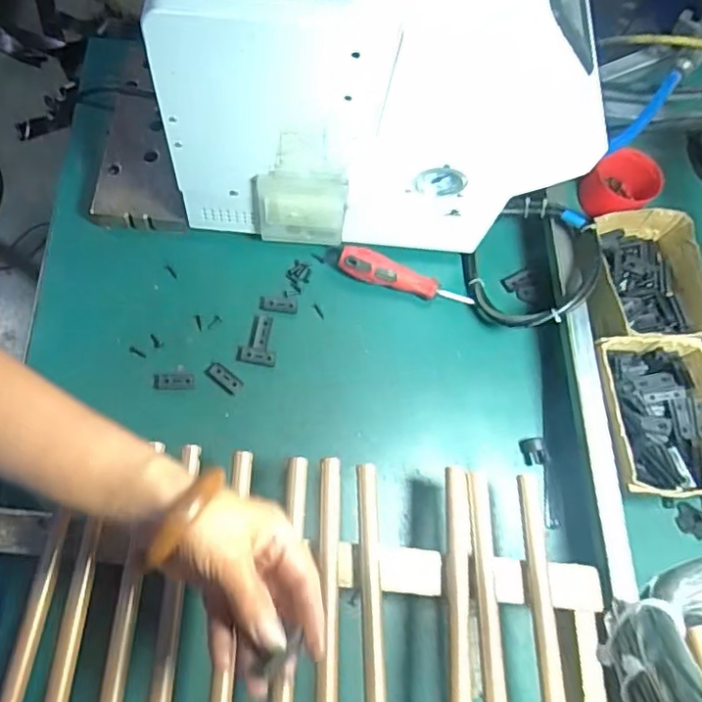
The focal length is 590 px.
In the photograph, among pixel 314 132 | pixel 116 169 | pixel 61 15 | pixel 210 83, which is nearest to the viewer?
pixel 210 83

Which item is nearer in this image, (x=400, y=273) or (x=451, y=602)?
(x=451, y=602)

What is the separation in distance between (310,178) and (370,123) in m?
0.08

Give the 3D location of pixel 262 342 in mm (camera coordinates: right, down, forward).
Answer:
(-89, -9, 577)

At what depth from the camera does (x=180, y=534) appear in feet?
1.13

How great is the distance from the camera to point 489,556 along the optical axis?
0.50 metres

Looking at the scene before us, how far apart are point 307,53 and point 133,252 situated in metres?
0.32

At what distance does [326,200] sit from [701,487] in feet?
1.35

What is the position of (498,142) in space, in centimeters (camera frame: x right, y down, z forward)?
(11.7, -16.9, 48.2)

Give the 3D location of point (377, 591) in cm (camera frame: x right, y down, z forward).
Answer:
(1.8, 18.8, 48.0)

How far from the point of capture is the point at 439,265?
0.65 meters

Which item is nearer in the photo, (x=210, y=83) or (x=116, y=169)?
(x=210, y=83)

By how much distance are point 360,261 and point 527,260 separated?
6.78 inches

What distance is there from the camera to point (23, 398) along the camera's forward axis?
0.34 meters

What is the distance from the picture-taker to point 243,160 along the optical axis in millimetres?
484

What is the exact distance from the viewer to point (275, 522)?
0.38 metres

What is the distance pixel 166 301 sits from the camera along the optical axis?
59.3cm

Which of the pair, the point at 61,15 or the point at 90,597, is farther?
the point at 61,15

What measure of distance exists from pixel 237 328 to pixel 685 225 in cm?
46.2

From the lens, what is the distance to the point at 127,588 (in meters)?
0.44

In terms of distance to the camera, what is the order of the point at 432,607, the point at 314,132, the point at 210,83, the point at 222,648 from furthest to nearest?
the point at 432,607, the point at 314,132, the point at 210,83, the point at 222,648

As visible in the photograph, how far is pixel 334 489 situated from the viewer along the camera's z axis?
0.49 m

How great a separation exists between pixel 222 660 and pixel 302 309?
0.33 metres
